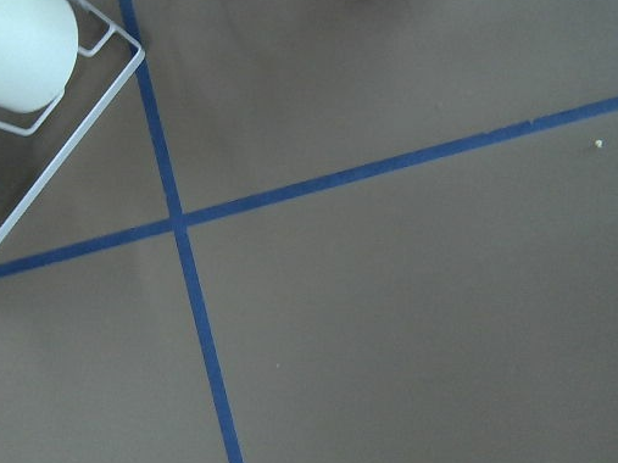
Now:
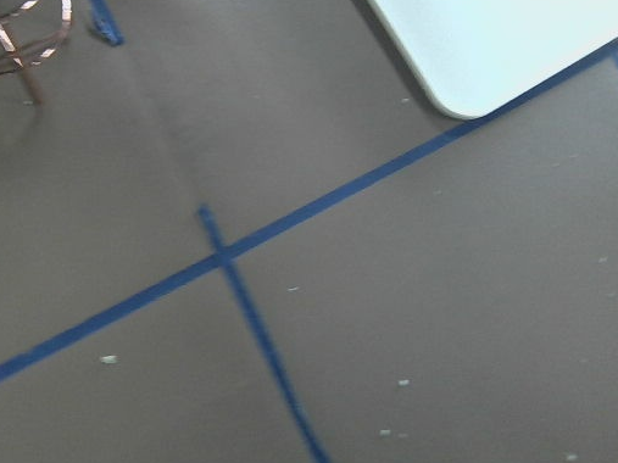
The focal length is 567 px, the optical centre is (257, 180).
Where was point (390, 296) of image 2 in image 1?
out of view
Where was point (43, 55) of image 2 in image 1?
out of view
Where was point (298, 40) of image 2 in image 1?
out of view
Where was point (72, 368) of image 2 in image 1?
[564, 143]
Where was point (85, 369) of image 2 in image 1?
[576, 147]
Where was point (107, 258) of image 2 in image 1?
[605, 56]
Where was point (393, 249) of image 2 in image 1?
out of view
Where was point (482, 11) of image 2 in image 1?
out of view
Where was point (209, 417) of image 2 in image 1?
out of view
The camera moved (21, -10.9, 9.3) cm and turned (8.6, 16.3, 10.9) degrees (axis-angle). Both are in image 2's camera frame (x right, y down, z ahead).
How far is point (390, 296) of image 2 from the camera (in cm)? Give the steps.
In image 1: out of view, so can't triangulate
Estimated depth ≈ 41.0 cm
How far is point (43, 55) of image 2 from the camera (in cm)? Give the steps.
In image 1: out of view, so can't triangulate
Estimated depth ≈ 39.9 cm
